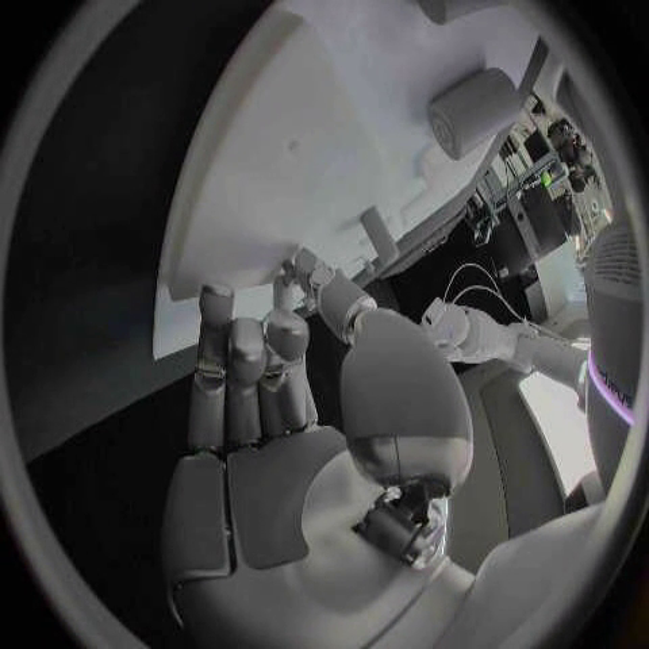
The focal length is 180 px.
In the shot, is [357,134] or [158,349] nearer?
[357,134]

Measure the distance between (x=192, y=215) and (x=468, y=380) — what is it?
10.893 feet

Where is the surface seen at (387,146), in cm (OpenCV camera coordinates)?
(4.0, -8.5, 8.5)

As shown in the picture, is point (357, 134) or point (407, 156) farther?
point (407, 156)

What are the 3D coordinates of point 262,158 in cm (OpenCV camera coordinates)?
(-1.9, -4.5, 5.0)

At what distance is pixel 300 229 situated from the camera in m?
0.102

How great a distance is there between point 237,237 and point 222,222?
1.3 cm

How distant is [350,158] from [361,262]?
0.286m

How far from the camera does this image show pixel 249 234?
3.08 inches

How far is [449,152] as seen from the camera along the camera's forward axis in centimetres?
7.5

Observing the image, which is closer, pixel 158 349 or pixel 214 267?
pixel 214 267

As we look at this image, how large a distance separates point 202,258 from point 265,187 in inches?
1.51

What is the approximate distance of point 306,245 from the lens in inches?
4.86

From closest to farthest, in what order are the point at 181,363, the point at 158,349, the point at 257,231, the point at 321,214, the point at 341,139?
the point at 341,139 → the point at 257,231 → the point at 321,214 → the point at 158,349 → the point at 181,363

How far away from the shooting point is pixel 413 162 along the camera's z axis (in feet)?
0.390

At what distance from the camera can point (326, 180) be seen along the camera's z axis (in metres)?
0.077

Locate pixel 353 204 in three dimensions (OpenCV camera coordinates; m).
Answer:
(0.023, -0.064, 0.111)

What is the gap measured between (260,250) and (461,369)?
3481mm

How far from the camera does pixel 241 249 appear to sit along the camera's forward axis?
8.3cm

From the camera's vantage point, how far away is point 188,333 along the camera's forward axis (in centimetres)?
14.4

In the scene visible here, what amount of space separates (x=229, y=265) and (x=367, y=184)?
9.0 cm

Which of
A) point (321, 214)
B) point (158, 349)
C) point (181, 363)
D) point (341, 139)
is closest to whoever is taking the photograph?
point (341, 139)

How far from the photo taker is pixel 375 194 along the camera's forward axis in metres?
0.114
